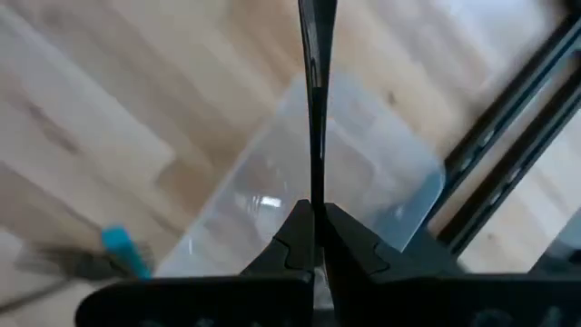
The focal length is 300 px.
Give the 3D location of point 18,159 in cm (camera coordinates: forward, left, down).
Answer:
(23.1, 22.1, -0.3)

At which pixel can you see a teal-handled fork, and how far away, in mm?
[123, 250], 252 mm

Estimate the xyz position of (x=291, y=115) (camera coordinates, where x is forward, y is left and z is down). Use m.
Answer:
(0.276, 0.004, -0.044)

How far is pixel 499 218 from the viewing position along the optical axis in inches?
12.68

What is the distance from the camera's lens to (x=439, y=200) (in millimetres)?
305

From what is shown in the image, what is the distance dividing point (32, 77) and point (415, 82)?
13.34 inches

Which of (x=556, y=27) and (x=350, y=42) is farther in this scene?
(x=556, y=27)

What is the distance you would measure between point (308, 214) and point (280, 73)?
20.5cm

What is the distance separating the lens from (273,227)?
0.279m

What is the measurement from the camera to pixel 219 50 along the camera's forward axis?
258 mm

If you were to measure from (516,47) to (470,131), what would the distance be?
0.110 meters

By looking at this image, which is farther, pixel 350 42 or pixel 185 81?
pixel 350 42

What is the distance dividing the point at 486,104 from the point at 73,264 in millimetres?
430

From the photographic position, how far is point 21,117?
0.230 m

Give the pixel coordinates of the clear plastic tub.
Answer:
[345,182]

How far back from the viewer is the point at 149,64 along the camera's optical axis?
0.247m

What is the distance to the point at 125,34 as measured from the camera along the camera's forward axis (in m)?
0.241

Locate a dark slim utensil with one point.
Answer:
(314,91)

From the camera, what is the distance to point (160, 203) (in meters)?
0.256

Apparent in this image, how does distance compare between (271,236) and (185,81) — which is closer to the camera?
(185,81)
